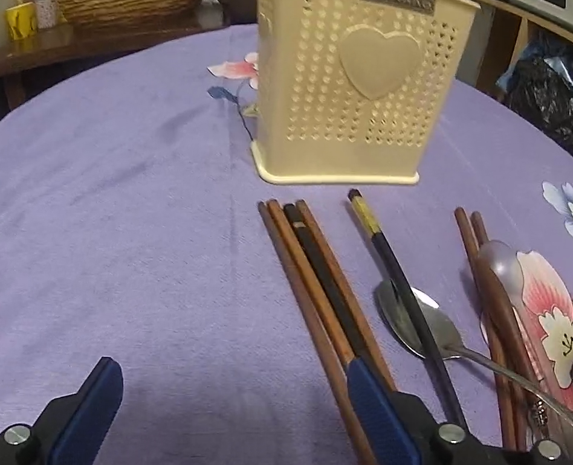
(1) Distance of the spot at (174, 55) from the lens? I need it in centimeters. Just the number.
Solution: 46.9
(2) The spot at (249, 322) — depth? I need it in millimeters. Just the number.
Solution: 174
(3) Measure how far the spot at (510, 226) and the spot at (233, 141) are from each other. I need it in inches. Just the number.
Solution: 9.6
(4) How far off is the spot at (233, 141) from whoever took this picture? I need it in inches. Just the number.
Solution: 11.7
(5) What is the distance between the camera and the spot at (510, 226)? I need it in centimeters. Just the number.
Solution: 27.2
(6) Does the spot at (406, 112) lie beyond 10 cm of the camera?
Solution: Yes.
